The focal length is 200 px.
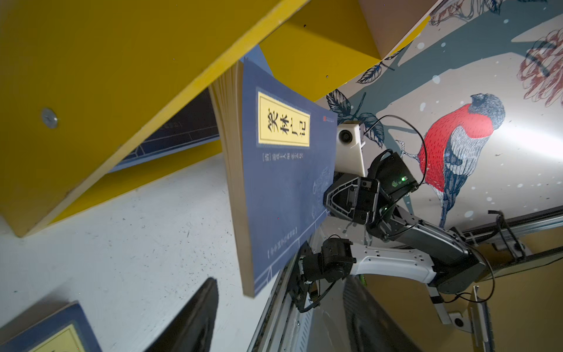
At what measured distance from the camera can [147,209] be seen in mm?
277

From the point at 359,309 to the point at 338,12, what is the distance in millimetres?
570

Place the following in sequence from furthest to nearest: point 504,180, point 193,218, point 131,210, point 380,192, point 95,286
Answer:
point 504,180 > point 380,192 > point 193,218 > point 131,210 > point 95,286

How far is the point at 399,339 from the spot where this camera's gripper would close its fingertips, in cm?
5.1

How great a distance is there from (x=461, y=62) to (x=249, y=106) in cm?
74.5

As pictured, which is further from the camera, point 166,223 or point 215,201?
point 215,201

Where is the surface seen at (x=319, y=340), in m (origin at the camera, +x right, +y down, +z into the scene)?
(0.100, 0.410, 0.513)

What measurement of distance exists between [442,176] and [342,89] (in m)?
0.432

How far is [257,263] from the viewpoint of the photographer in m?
0.117

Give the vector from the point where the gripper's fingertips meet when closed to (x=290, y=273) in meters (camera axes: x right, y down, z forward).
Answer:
(0.028, 0.197, 0.421)

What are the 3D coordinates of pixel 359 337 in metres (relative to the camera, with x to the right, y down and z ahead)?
(0.032, 0.062, 0.079)

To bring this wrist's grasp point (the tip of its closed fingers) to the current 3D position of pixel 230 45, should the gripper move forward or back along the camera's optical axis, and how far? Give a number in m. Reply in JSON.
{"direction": "back", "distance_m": 0.021}

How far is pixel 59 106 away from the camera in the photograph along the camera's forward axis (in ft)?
0.358

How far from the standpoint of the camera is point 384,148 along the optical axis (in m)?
0.692

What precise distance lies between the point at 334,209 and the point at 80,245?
0.290 meters

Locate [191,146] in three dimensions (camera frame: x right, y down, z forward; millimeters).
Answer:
(-86, -22, 190)

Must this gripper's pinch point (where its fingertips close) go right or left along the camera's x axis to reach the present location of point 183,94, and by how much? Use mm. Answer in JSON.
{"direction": "left", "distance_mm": 42}

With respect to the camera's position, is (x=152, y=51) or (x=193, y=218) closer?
(x=152, y=51)

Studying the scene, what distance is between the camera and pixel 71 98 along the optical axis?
0.105m

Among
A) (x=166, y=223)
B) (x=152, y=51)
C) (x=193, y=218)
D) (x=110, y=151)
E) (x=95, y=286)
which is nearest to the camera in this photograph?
(x=152, y=51)

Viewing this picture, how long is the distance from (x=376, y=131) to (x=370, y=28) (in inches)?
12.59

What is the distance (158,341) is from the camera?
6.0 centimetres

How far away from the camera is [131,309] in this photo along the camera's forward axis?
22.3 cm

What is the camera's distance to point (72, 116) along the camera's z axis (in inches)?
4.26

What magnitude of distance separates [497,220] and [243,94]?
0.778 metres

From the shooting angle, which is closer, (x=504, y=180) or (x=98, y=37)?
(x=98, y=37)

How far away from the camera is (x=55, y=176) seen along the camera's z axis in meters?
0.129
